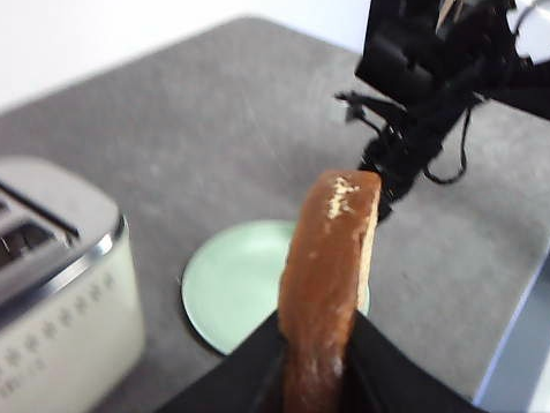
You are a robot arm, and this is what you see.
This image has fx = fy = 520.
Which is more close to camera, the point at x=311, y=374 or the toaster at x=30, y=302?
the point at x=311, y=374
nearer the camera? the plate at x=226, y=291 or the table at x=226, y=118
the plate
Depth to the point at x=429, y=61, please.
0.477 m
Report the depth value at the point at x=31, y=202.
0.417 m
